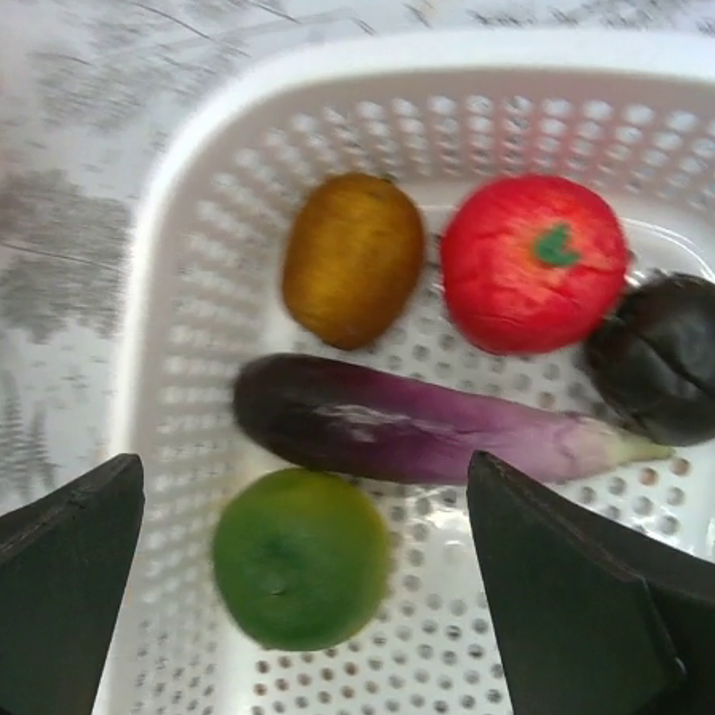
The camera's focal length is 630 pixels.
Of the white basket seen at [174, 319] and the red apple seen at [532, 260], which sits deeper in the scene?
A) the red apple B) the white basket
B)
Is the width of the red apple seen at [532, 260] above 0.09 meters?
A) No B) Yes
A)
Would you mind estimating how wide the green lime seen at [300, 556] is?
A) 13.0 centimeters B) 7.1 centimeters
B)
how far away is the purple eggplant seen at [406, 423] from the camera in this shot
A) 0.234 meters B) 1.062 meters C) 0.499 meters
A)
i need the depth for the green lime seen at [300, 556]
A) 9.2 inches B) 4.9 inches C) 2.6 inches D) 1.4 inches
A)
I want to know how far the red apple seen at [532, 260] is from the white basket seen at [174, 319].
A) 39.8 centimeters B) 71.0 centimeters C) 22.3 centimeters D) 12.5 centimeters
D)
